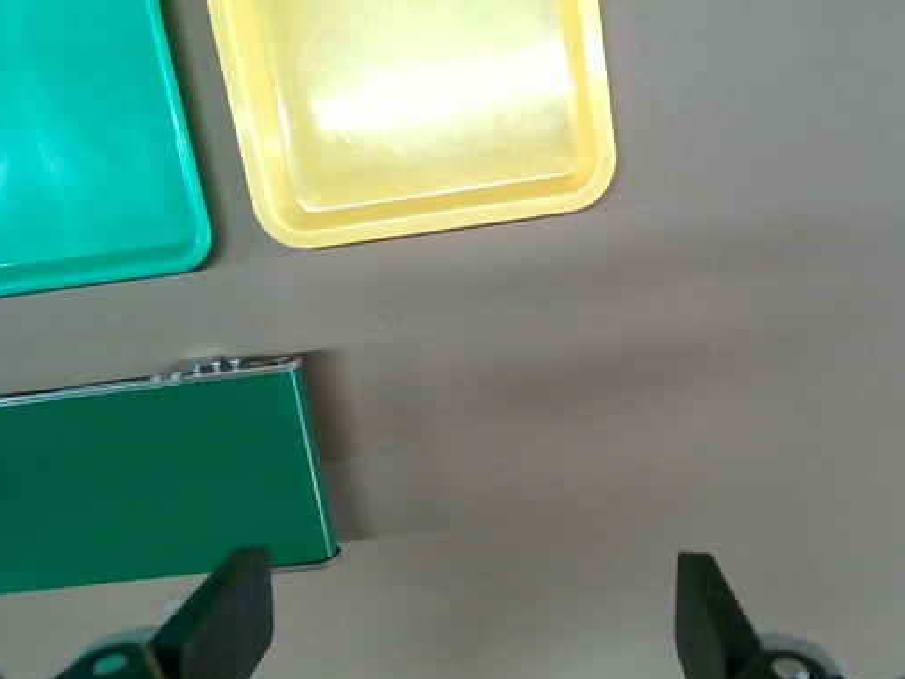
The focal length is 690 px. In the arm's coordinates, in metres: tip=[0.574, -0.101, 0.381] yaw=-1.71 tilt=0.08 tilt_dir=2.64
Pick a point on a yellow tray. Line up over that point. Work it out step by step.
Yellow tray: pixel (416, 47)
Going straight down, the gripper lands at: (520, 301)
Gap right in the picture ~ -0.072 m
Gap up in the picture ~ 0.189 m
Picture right, in the arm's axes = (cos(yaw), sin(yaw)) = (cos(-1.71), sin(-1.71)) = (-0.139, -0.990)
Picture up, in the arm's axes = (-sin(yaw), cos(yaw)) = (0.990, -0.139)
Move = gap right * picture right + gap up * picture up = -0.072 * (-0.139, -0.990) + 0.189 * (0.990, -0.139) = (0.197, 0.045) m
New position = tip + move = (0.574, -0.101) + (0.197, 0.045) = (0.771, -0.056) m
Length of the move = sqrt(0.197**2 + 0.045**2) = 0.202 m
Already lined up (within 0.02 m)? 0.202 >= 0.02, so no
